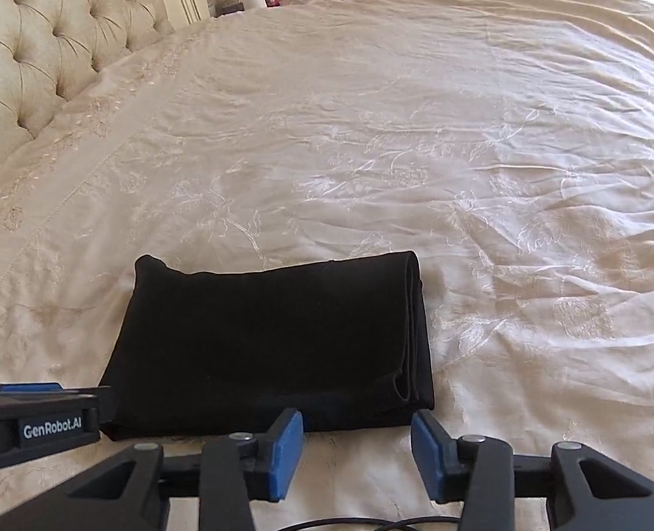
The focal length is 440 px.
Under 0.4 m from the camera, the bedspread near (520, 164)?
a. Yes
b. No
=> b. No
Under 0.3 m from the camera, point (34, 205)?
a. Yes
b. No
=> b. No
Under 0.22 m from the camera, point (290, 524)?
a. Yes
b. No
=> b. No
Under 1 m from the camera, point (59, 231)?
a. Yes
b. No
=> a. Yes
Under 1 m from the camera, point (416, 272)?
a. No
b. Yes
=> b. Yes
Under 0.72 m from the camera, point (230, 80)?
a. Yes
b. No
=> b. No
